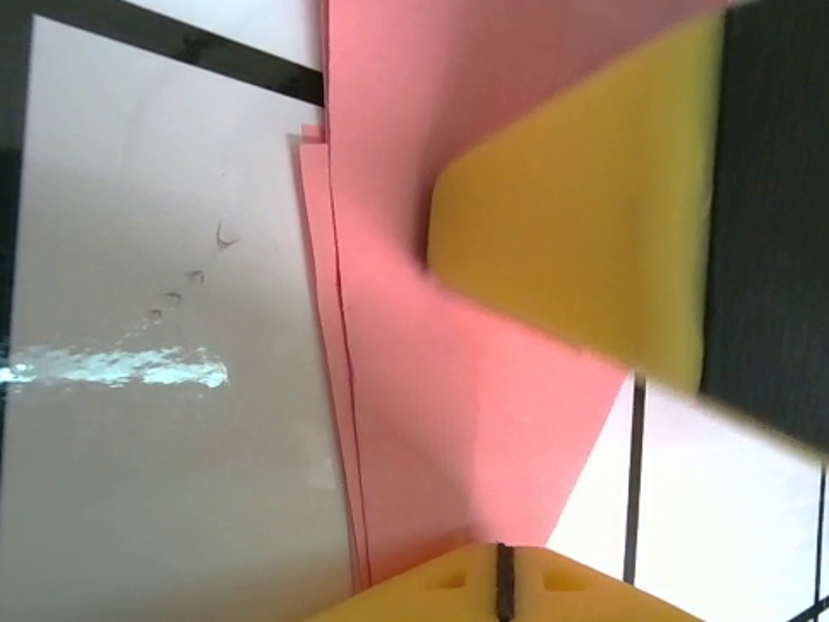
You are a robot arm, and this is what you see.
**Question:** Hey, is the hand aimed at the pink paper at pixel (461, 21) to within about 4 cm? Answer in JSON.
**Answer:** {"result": false}

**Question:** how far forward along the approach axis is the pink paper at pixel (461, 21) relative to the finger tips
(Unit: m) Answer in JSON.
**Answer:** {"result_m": 0.033}

